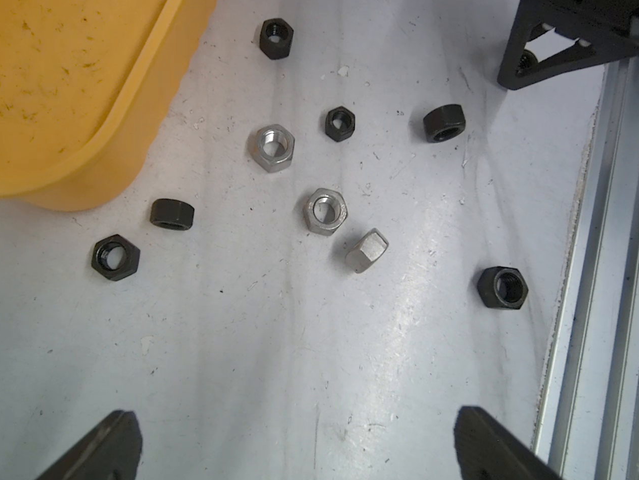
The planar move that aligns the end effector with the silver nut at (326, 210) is 2.7 cm to the right and 0.4 cm up.
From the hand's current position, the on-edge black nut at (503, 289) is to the right.
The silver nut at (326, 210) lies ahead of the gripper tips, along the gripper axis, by 12.7 cm.
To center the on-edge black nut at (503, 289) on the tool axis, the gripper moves 13.7 cm to the right and 3.9 cm down.
